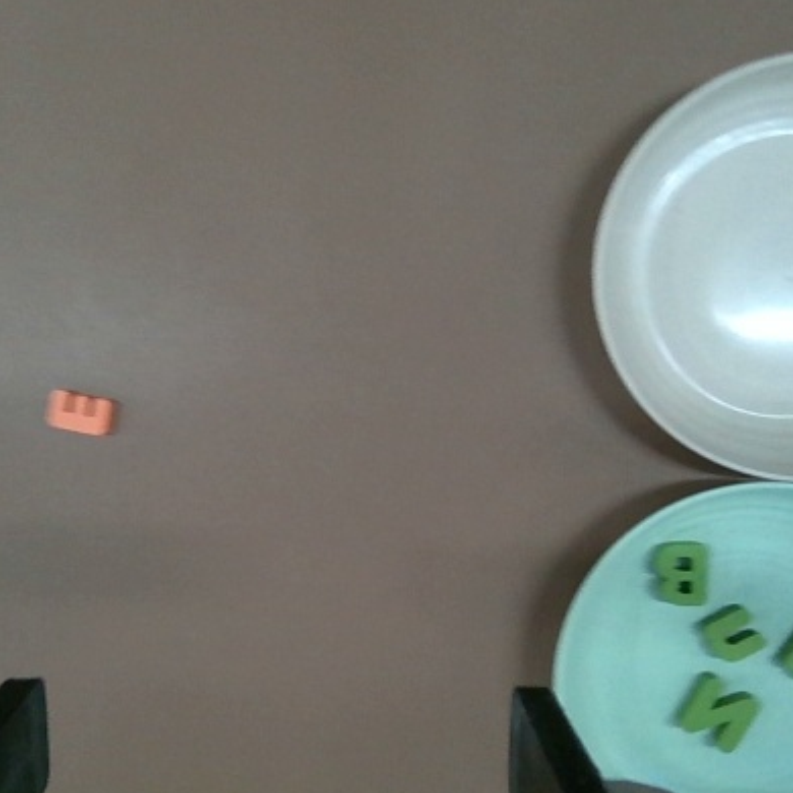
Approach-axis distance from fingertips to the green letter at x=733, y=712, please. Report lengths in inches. Close to 8.6 in.
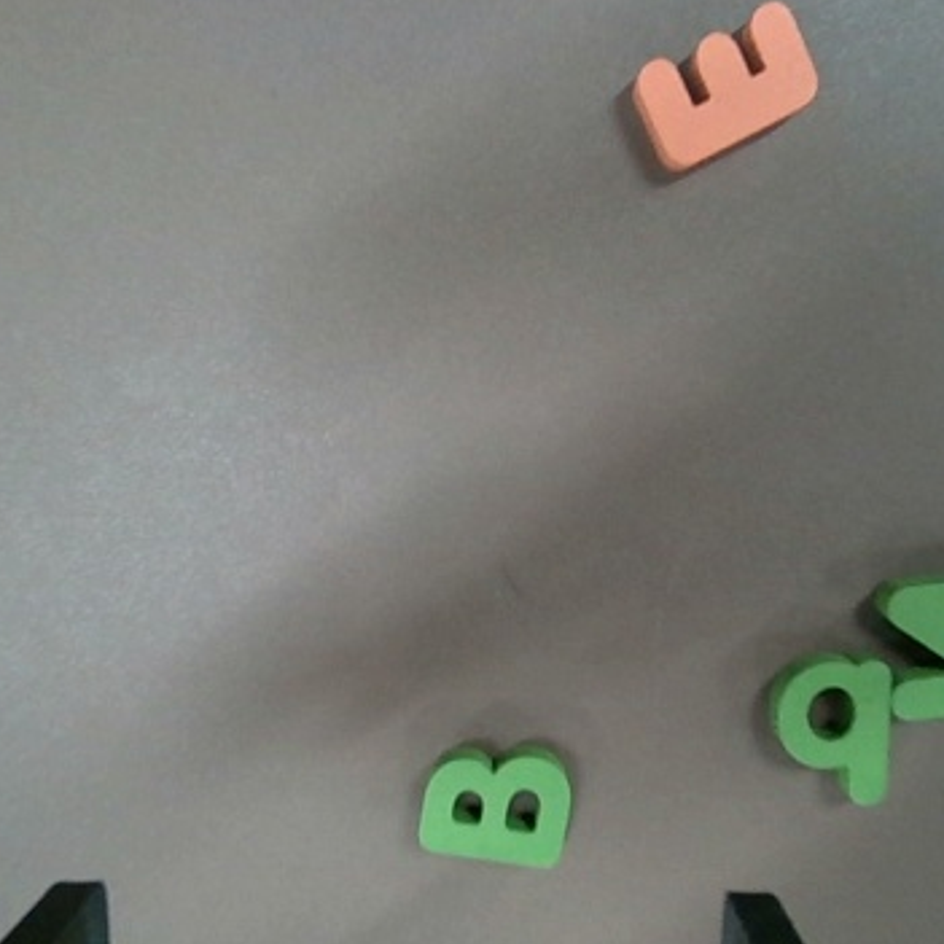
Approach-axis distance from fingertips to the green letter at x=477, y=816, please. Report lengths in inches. Close to 2.5 in.
